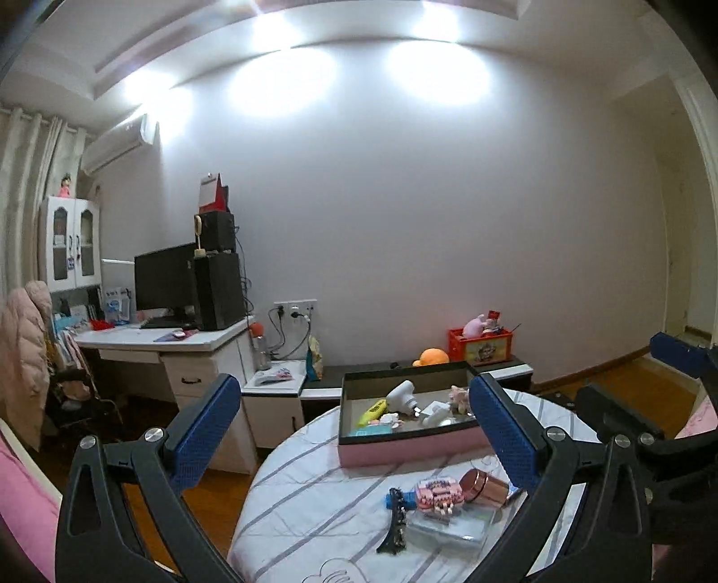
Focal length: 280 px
Depth to the point at (469, 227), please. (Unit: metres) Roughly is fine. -> 1.4 m
Depth to the round table at (314, 506), please. (Unit: metres) Roughly is fine. -> 0.3 m
Depth to the point at (464, 82), please. (Unit: metres) Roughly is fine. -> 1.3 m
Depth to the point at (541, 219), please. (Unit: metres) Roughly is fine. -> 1.4 m
Depth to the point at (164, 415), please. (Unit: metres) Roughly is fine. -> 1.6 m
Depth to the point at (250, 445), please. (Unit: metres) Roughly is fine. -> 1.2 m
